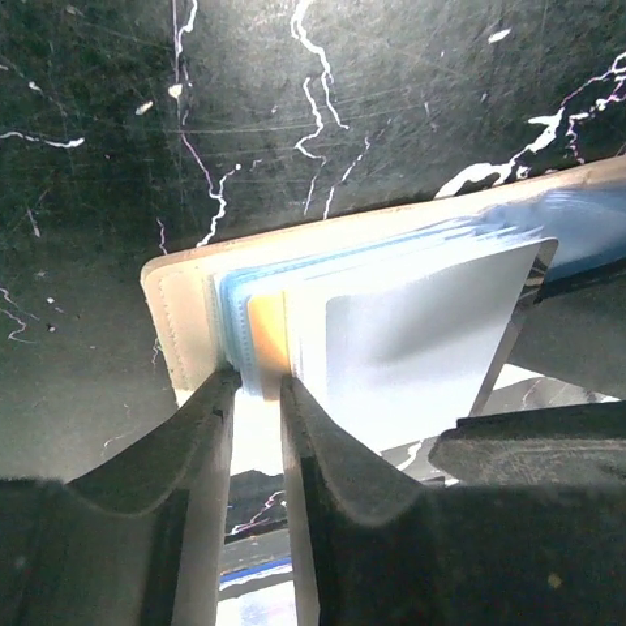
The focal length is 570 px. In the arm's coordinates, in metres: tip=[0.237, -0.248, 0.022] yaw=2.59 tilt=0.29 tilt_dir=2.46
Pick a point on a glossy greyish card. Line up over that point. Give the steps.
Glossy greyish card: at (411, 339)
Spot straight below the gripper: (253, 385)
Error right in the image ≈ 0.042 m
Error up in the image ≈ 0.010 m
Image right, in the arm's axes = (cos(yaw), sin(yaw)) = (cos(2.59), sin(2.59)) = (-0.852, 0.524)
Image up, in the arm's axes = (-sin(yaw), cos(yaw)) = (-0.524, -0.852)
Move = error right × image right + error up × image up = 0.042 × (-0.852, 0.524) + 0.010 × (-0.524, -0.852) = (-0.041, 0.013) m
Target = tip + move = (0.237, -0.248) + (-0.041, 0.013) = (0.196, -0.235) m
Length of the move = √((-0.041)² + 0.013²) = 0.043 m
Already lined up (within 0.02 m)? 0.043 ≥ 0.02, so no
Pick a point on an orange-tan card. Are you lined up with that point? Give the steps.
Orange-tan card: at (268, 333)
Spot straight below the gripper: (253, 385)
Error right in the image ≈ 0.003 m
Error up in the image ≈ 0.023 m
Image right, in the arm's axes = (cos(yaw), sin(yaw)) = (cos(2.59), sin(2.59)) = (-0.852, 0.524)
Image up, in the arm's axes = (-sin(yaw), cos(yaw)) = (-0.524, -0.852)
Move = error right × image right + error up × image up = 0.003 × (-0.852, 0.524) + 0.023 × (-0.524, -0.852) = (-0.015, -0.018) m
Target = tip + move = (0.237, -0.248) + (-0.015, -0.018) = (0.222, -0.266) m
Length of the move = √((-0.015)² + (-0.018)²) = 0.023 m
Lined up (within 0.02 m)? 0.023 ≥ 0.02, so no
